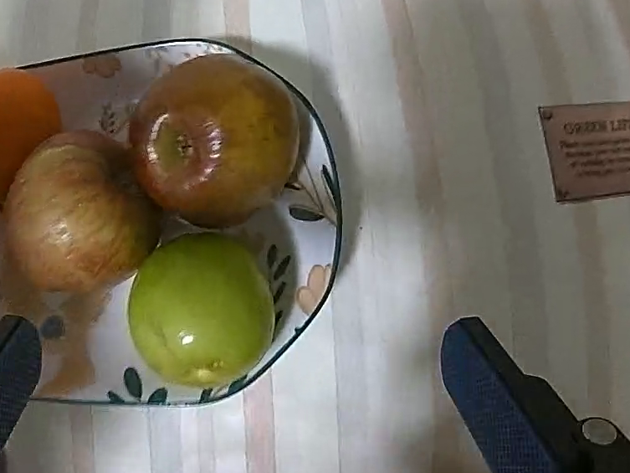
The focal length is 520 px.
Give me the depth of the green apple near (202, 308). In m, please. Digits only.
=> 0.164
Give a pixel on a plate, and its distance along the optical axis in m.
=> (310, 128), 0.205 metres
